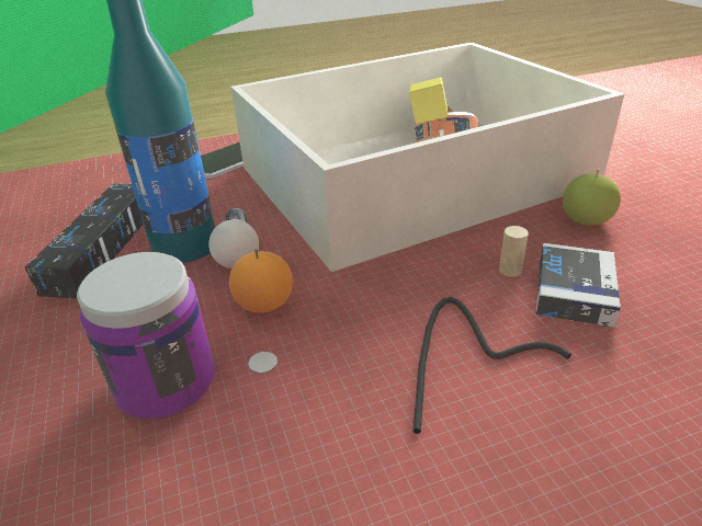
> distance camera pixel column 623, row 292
roughly 55.3 cm
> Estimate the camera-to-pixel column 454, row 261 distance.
roughly 60.7 cm
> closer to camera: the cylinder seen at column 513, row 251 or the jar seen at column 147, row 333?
the jar
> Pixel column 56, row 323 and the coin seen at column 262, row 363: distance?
roughly 22.0 cm
